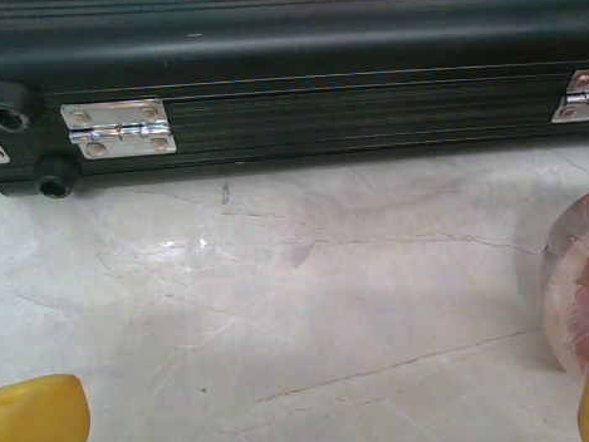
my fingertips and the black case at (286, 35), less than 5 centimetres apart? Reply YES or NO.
NO.

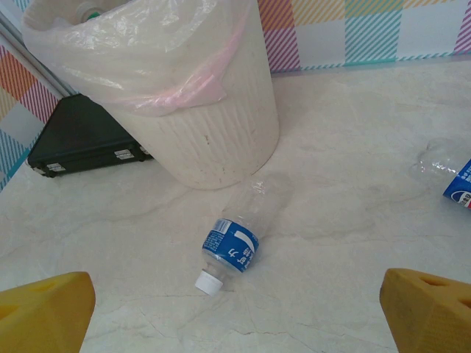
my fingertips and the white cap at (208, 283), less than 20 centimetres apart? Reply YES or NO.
NO.

